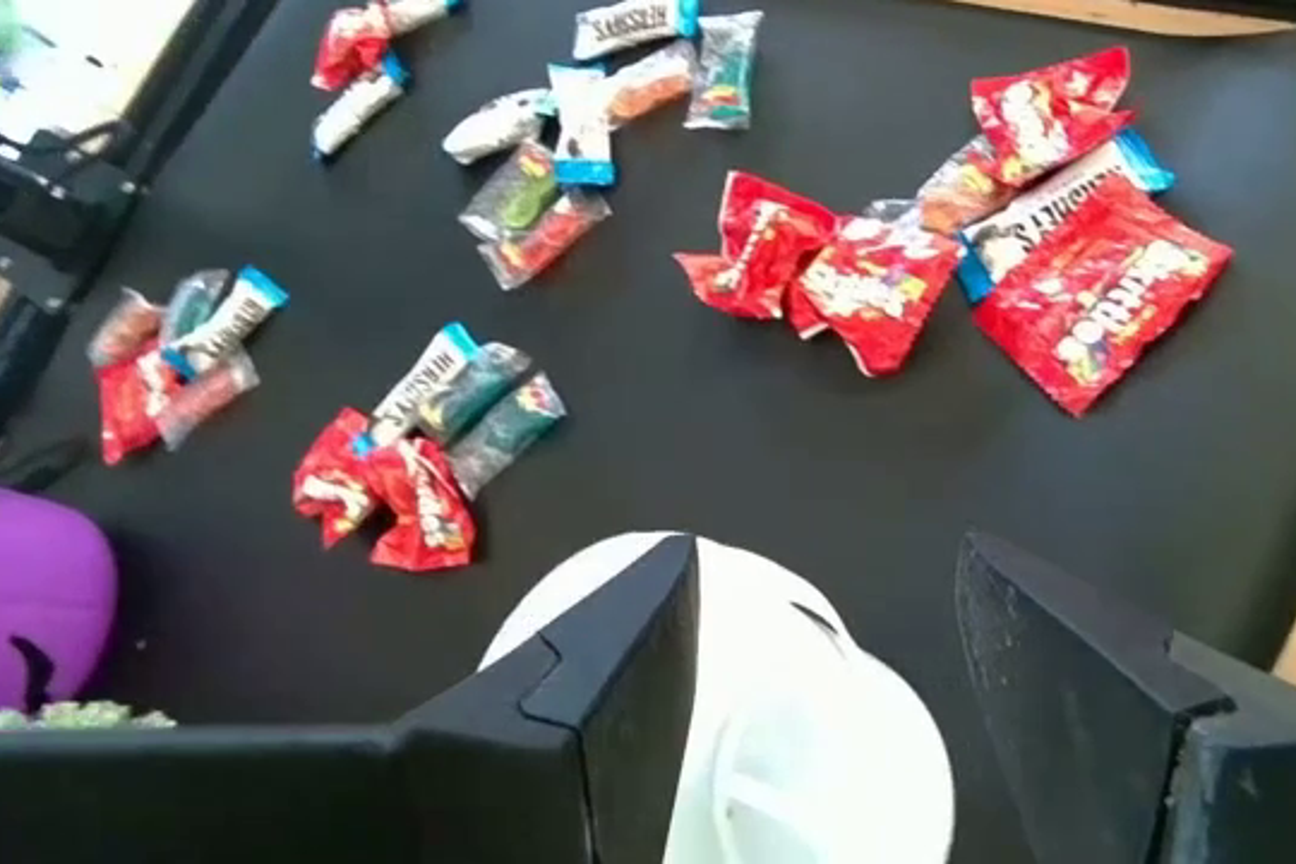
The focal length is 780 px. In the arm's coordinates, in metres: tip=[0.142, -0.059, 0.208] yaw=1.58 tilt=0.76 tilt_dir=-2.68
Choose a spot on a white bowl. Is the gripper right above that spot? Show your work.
White bowl: pixel (788, 745)
Going straight down, the gripper lands at: (1011, 637)
Error right in the image: about -0.090 m
Error up in the image: about -0.042 m
Image right, in the arm's axes = (cos(yaw), sin(yaw)) = (cos(1.58), sin(1.58)) = (-0.009, 1.000)
Image up, in the arm's axes = (-sin(yaw), cos(yaw)) = (-1.000, -0.009)
Move = error right * image right + error up * image up = -0.090 * (-0.009, 1.000) + (-0.042) * (-1.000, -0.009) = (0.043, -0.090) m
New position = tip + move = (0.142, -0.059) + (0.043, -0.090) = (0.185, -0.149) m
Length of the move = sqrt(0.043^2 + (-0.090)^2) = 0.100 m
Lined up (within 0.02 m)? 0.100 >= 0.02, so no
